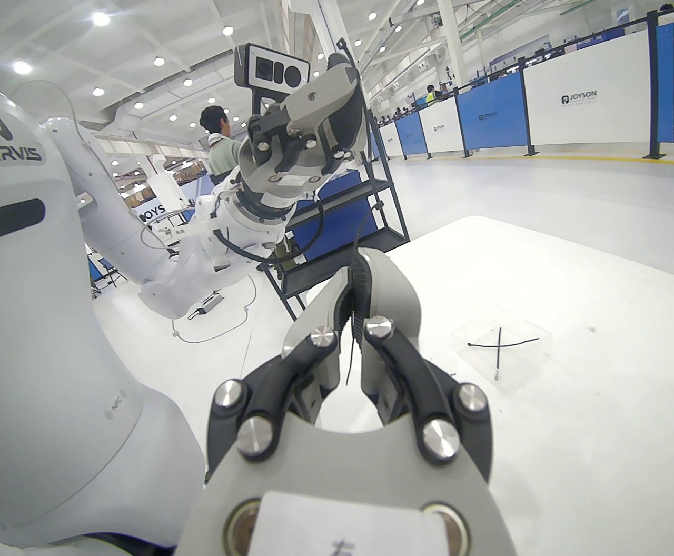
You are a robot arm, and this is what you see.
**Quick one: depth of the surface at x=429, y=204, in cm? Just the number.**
296.7

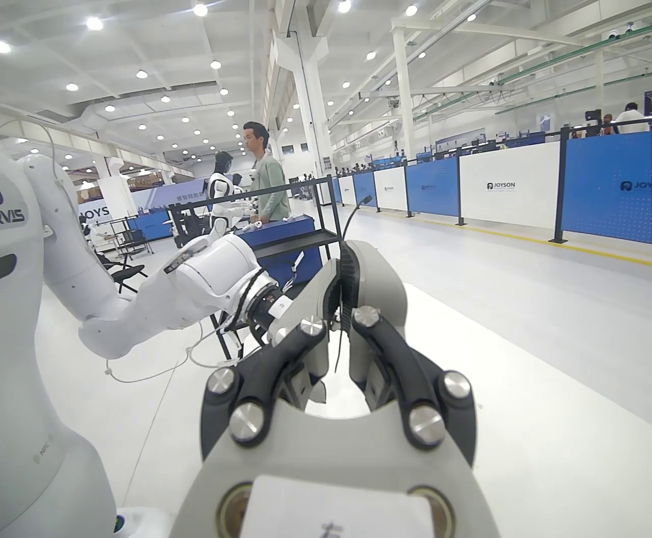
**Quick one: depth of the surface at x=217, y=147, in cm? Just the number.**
606.0

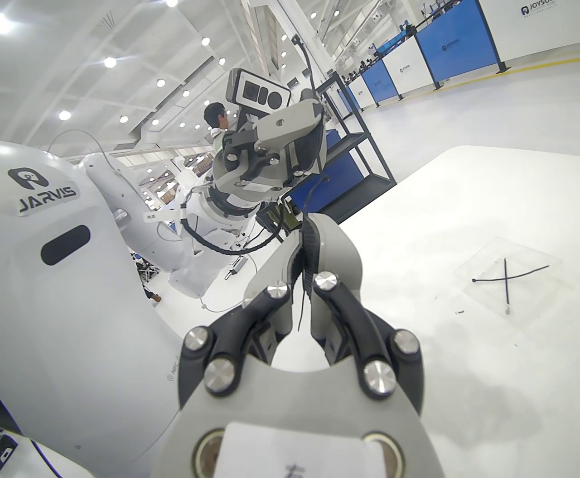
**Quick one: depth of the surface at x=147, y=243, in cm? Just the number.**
39.3

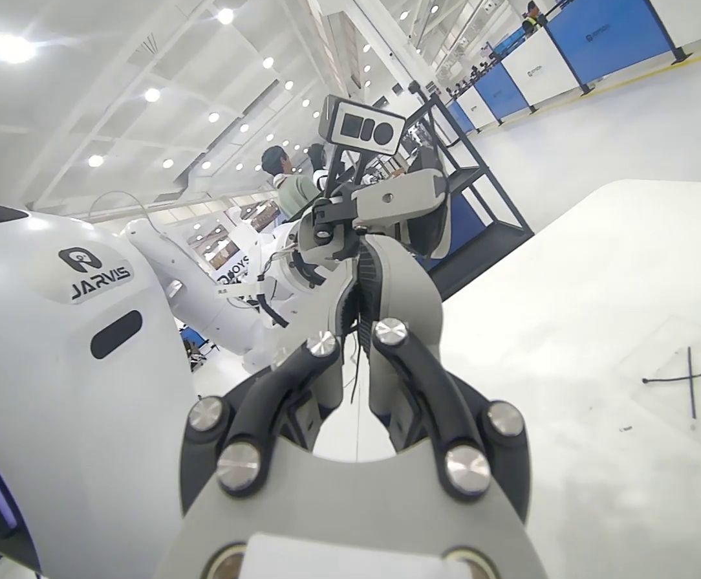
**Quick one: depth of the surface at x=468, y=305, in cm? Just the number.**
68.8

